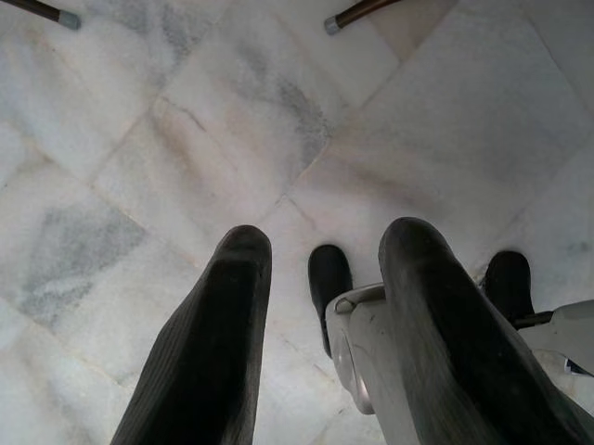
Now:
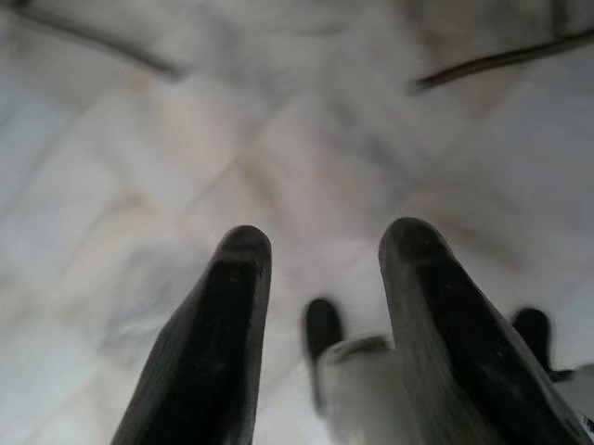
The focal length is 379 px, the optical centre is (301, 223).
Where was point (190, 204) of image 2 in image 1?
[98, 163]
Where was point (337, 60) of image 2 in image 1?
out of view
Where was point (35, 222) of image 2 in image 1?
out of view
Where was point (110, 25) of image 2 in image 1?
out of view
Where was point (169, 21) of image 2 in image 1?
out of view
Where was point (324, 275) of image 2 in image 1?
hidden
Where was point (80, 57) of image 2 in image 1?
out of view
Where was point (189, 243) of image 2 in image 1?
[100, 203]
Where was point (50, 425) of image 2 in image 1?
out of view
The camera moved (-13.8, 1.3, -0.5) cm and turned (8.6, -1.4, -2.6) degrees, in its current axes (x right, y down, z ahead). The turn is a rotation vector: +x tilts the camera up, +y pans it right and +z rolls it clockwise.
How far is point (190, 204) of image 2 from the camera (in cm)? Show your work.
Same point in image 1: (98, 163)
Lens distortion: small
Corrected for the turn = (98, 163) rotated by (-8.6, 1.4, 2.6) degrees = (114, 212)
Shift in x = 114 − 190 = -76 px
Pixels from centre = 114 − 301 = -187 px
Depth = (focal length × move right − pixels from centre × move ahead) ÷ shift = (379 × (-13.8) − (-187) × (-0.5)) ÷ (-76) = (-5230.2 − 93.5) ÷ (-76) = -5323.7 ÷ (-76) = 70.0 cm
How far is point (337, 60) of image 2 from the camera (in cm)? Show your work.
Same point in image 1: out of view, so can't triangulate
Estimated depth ≈ 80.3 cm
